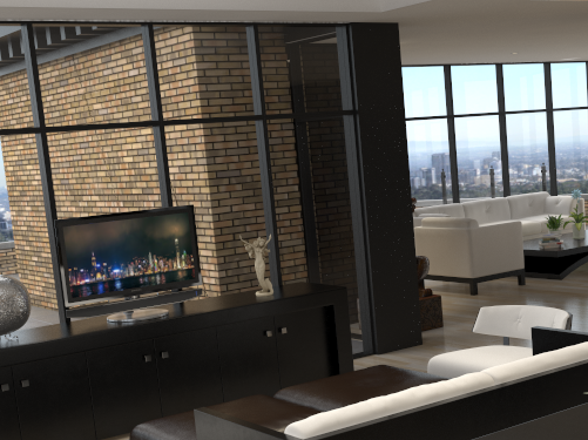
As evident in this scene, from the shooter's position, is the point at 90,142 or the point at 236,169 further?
the point at 236,169

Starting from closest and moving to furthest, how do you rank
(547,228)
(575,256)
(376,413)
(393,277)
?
1. (376,413)
2. (393,277)
3. (575,256)
4. (547,228)

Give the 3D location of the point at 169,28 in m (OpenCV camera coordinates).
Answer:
(-0.88, -1.37, 7.74)

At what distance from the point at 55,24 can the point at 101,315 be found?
1.97m

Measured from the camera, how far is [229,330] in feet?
23.7

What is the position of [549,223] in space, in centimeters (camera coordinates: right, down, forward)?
(318, 4, 1268)

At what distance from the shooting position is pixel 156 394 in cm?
693

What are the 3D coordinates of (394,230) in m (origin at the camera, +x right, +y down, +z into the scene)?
(0.85, 0.09, 8.74)

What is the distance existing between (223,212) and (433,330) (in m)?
2.62

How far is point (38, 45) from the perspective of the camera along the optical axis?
7.24 meters

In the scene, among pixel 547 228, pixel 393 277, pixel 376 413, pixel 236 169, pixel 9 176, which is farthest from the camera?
pixel 547 228

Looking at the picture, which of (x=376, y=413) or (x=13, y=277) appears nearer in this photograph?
(x=376, y=413)

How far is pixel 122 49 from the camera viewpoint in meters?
7.55

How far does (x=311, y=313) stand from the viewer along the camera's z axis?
7.58m

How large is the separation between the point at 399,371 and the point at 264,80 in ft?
10.3

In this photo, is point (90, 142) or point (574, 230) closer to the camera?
point (90, 142)

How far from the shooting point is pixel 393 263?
8733 mm

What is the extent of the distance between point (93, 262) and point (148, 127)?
1.22m

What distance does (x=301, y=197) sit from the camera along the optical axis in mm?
8350

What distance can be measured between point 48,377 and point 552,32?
21.2 ft

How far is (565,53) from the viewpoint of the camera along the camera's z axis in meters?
13.8

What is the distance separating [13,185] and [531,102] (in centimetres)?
978

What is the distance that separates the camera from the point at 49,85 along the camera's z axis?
287 inches
